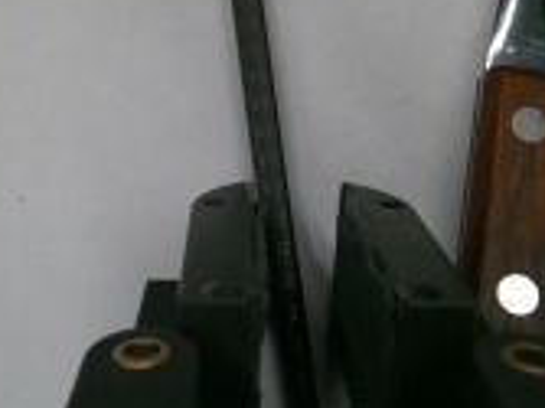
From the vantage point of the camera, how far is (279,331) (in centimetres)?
9.4

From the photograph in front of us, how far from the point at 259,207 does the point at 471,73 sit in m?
0.05

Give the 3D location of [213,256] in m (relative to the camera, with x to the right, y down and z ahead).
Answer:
(-0.007, 0.006, 0.081)

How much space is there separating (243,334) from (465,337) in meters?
0.02

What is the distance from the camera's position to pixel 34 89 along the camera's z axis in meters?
0.12

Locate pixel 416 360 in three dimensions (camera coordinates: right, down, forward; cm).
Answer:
(1.4, 1.6, 7.3)

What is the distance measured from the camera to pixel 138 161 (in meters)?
0.12

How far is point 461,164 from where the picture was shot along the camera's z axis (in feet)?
0.39

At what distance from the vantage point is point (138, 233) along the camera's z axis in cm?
11.2

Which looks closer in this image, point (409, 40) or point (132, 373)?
point (132, 373)

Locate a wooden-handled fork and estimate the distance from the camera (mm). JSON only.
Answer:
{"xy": [517, 106], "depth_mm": 113}

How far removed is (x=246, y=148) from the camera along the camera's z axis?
0.385ft

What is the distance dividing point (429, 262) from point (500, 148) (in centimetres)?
3.8

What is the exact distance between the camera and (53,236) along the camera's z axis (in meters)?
0.11

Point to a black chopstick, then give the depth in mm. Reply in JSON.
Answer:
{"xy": [246, 44], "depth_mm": 122}

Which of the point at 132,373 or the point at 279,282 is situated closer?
the point at 132,373

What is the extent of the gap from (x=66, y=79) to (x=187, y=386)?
7.2 centimetres

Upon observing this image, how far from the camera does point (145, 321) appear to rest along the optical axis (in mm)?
81

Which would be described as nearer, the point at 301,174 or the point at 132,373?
the point at 132,373
